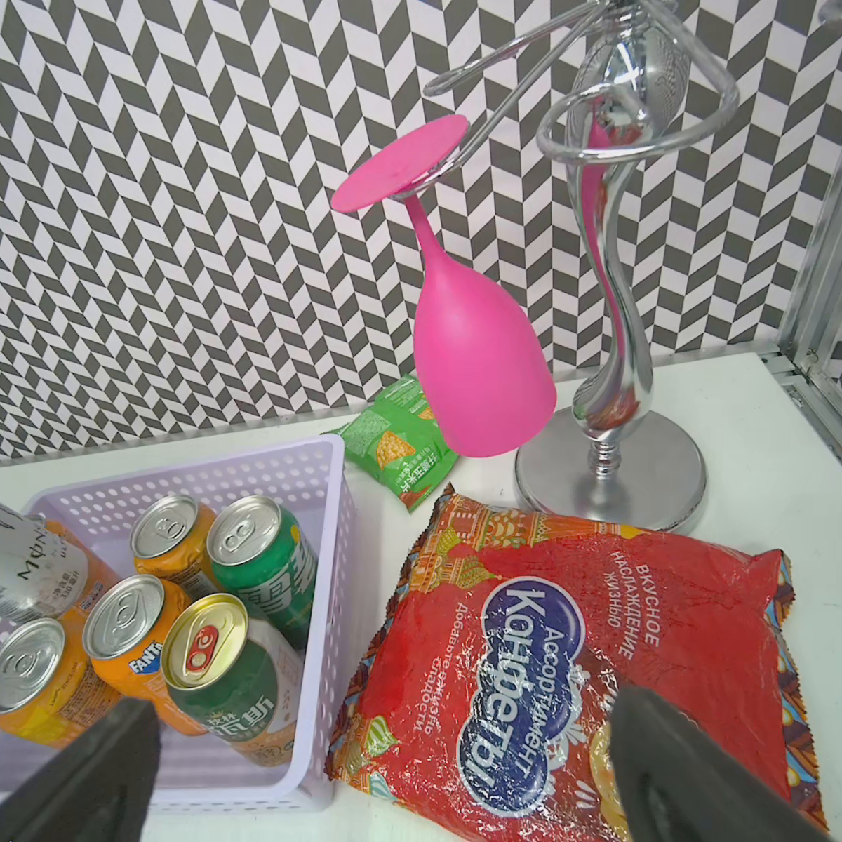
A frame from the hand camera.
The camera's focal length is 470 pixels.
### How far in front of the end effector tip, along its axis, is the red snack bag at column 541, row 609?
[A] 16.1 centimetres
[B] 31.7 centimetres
A

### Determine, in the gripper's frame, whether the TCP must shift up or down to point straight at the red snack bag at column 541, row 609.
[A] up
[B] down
B

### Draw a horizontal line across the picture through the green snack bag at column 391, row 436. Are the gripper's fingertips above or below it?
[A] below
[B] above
A

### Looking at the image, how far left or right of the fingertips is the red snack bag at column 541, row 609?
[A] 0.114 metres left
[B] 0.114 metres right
B

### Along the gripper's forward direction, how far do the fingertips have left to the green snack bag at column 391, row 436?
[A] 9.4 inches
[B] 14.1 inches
B

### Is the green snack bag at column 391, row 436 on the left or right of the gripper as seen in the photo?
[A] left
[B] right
B

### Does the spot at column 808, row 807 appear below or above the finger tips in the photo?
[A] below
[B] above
A

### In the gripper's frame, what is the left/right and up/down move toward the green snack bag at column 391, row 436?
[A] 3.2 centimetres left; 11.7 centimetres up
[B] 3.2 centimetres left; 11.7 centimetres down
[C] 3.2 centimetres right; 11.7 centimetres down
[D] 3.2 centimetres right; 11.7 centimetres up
C

